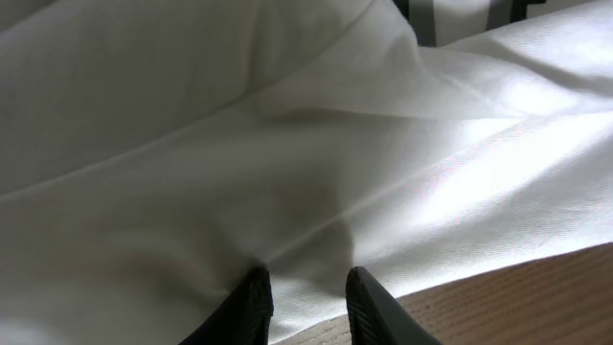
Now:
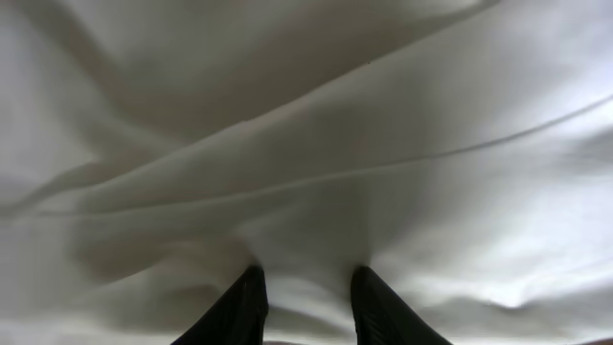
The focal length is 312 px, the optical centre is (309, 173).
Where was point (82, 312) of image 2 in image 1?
out of view
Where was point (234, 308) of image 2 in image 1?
on the gripper
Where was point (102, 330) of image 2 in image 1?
out of view
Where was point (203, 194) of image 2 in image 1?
out of view
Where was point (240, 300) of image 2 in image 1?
on the gripper
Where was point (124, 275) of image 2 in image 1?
out of view
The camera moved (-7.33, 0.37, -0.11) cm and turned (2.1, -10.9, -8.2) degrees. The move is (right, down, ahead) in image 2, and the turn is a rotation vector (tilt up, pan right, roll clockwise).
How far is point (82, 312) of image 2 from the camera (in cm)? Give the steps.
Same point in image 1: out of view, so can't triangulate
Estimated depth ≈ 10.2 cm
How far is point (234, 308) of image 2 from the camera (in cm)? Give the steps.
Same point in image 1: it moves with the camera, so can't triangulate
Estimated depth ≈ 6.8 cm
